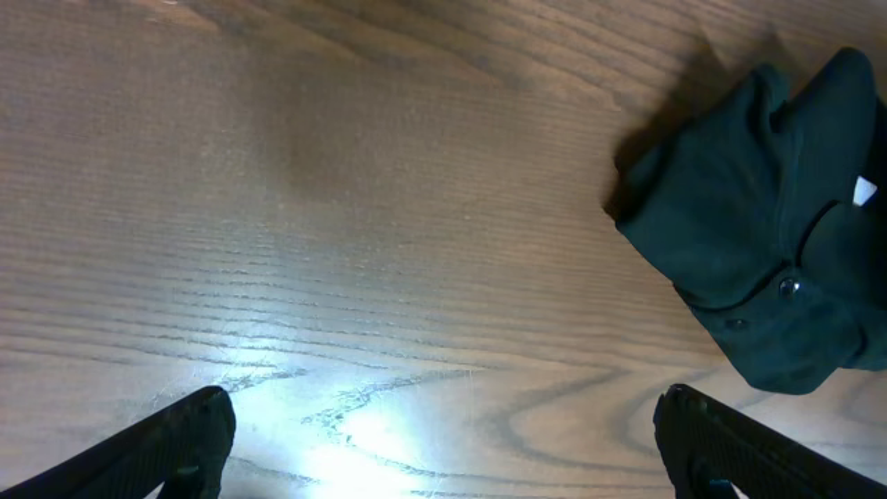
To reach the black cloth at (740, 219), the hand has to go right.
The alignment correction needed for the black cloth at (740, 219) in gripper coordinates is 7.3 inches to the right and 1.4 inches down.
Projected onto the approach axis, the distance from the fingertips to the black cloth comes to 7.6 inches.
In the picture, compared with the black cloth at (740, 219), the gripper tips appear lower.
